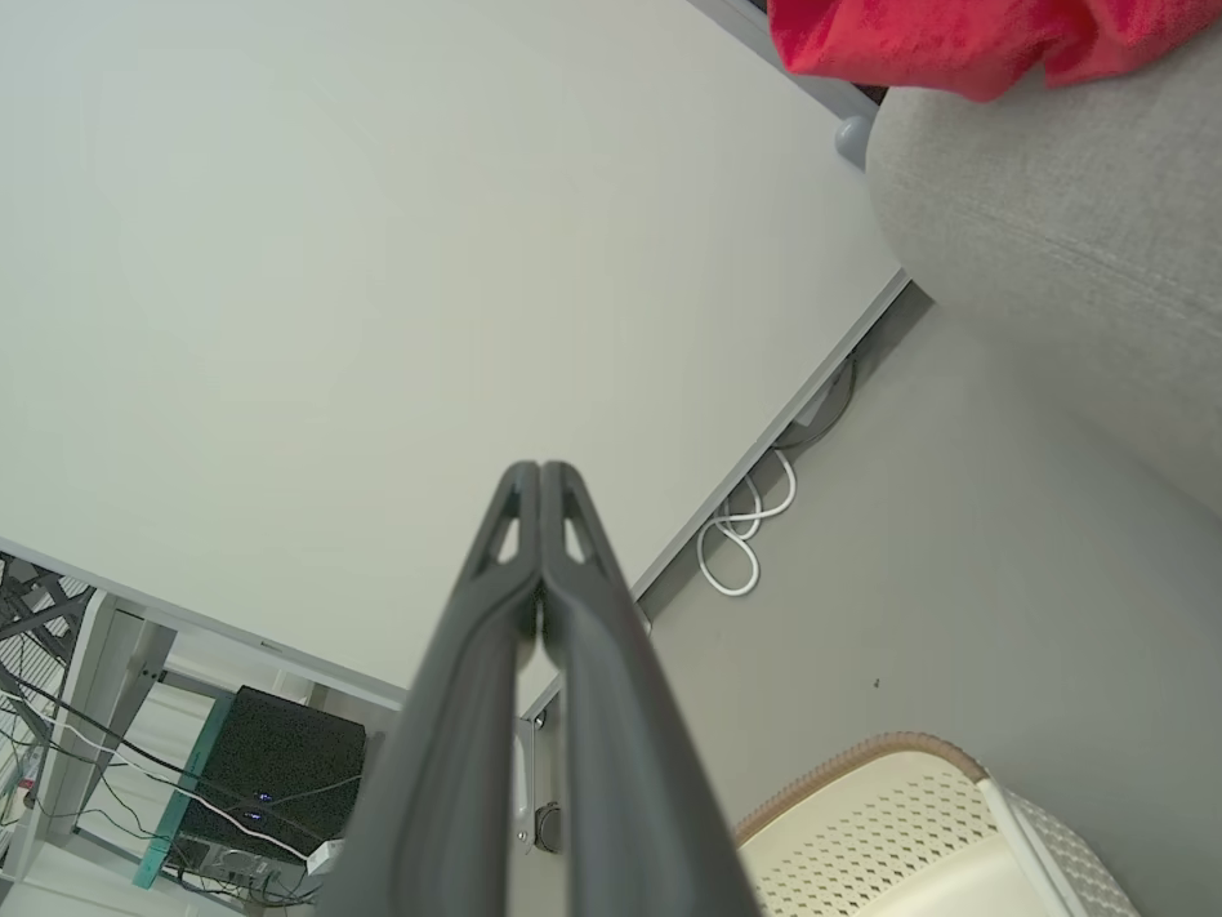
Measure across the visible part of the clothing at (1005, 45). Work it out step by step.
True size ~ 14.7 cm
Endpoints: (775, 45), (1178, 45)
Size in the image = 1178 - 775 = 403 px
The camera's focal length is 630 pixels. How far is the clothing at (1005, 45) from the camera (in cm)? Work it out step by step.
Depth = focal length * true size / size in the image = 630 * 14.7 / 403 = 23.0 cm
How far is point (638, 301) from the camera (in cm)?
71.6
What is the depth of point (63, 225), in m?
0.64
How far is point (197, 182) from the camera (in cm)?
63.0
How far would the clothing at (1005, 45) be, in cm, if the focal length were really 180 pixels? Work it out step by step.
Depth = focal length * true size / size in the image = 180 * 14.7 / 403 = 6.6 cm
